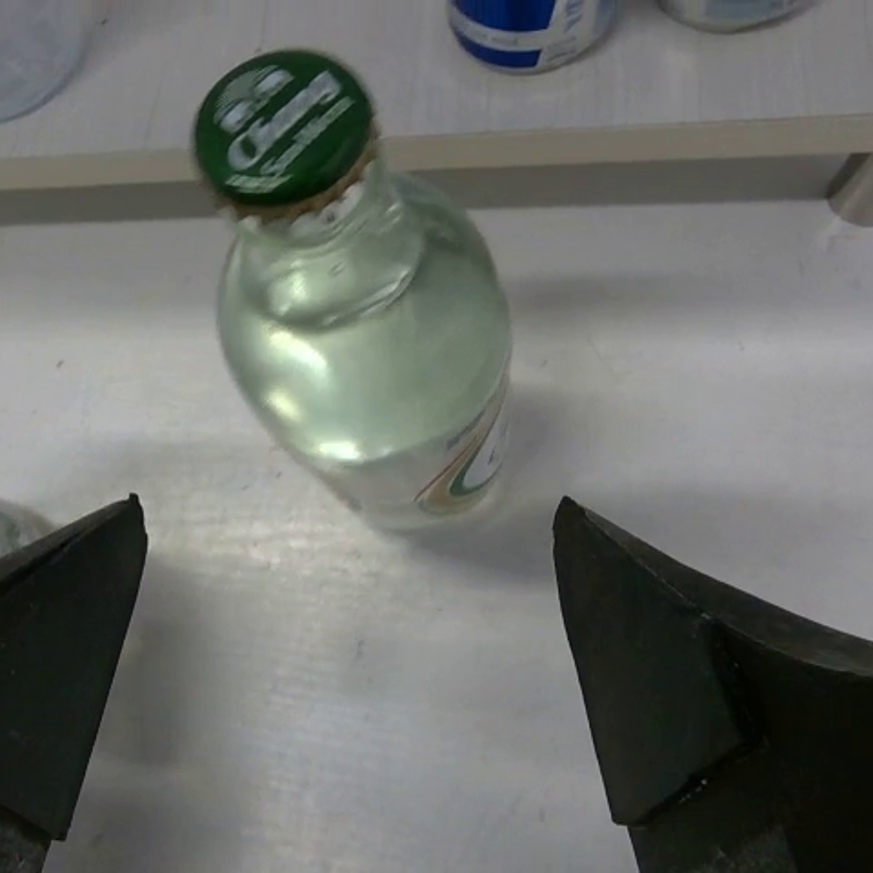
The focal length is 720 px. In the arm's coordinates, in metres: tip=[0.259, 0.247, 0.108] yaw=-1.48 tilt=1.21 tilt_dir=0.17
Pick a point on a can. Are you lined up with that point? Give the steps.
Can: at (511, 35)
Where the gripper would land if it went straight down: (420, 580)
Gap right in the picture ≈ 0.042 m
Gap up in the picture ≈ 0.145 m
Picture right, in the arm's axes = (cos(yaw), sin(yaw)) = (cos(-1.48), sin(-1.48)) = (0.091, -0.996)
Picture up, in the arm's axes = (-sin(yaw), cos(yaw)) = (0.996, 0.091)
Move = gap right * picture right + gap up * picture up = 0.042 * (0.091, -0.996) + 0.145 * (0.996, 0.091) = (0.148, -0.029) m
Target = tip + move = (0.259, 0.247) + (0.148, -0.029) = (0.407, 0.218) m
Distance to move = sqrt(0.148^2 + (-0.029)^2) = 0.151 m
Lined up (within 0.02 m)? 0.151 >= 0.02, so no
